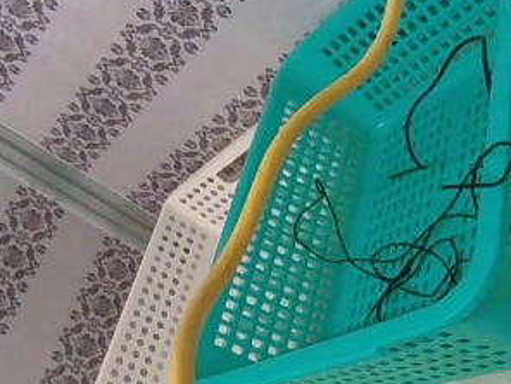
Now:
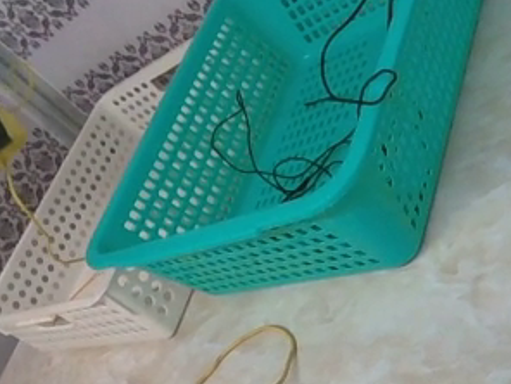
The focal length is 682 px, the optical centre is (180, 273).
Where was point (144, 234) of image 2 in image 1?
[236, 348]
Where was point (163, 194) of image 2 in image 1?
[250, 300]
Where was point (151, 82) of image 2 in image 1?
[216, 175]
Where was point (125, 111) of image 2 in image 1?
[194, 208]
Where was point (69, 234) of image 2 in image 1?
[154, 345]
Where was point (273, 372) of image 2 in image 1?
out of view
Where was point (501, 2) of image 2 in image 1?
out of view
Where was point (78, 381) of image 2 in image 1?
out of view
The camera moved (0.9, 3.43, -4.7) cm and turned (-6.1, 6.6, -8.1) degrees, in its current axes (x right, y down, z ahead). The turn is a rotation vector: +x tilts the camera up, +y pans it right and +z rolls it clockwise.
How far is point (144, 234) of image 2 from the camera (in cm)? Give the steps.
Match in image 1: (236, 348)
Lens distortion: small
With the camera's turn undone = (236, 348) rotated by (6.1, -6.6, 8.1) degrees = (151, 277)
Disparity in y = 277 − 234 = 43 px
Pixels from centre = 277 − 273 = 4 px
Depth = (focal length × move down − pixels from centre × move ahead) ÷ disparity = (682 × 3.43 − 4 × (-4.7)) ÷ 43 = (2339.26 − (-18.8)) ÷ 43 = 2358.06 ÷ 43 = 54.8 cm
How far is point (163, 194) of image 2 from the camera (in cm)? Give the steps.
Match in image 1: (250, 300)
Lens distortion: small
With the camera's turn undone = (250, 300) rotated by (6.1, -6.6, 8.1) degrees = (172, 232)
Disparity in y = 232 − 194 = 38 px
Pixels from centre = 232 − 273 = -41 px
Depth = (focal length × move down − pixels from centre × move ahead) ÷ disparity = (682 × 3.43 − (-41) × (-4.7)) ÷ 38 = (2339.26 − 192.7) ÷ 38 = 2146.56 ÷ 38 = 56.5 cm
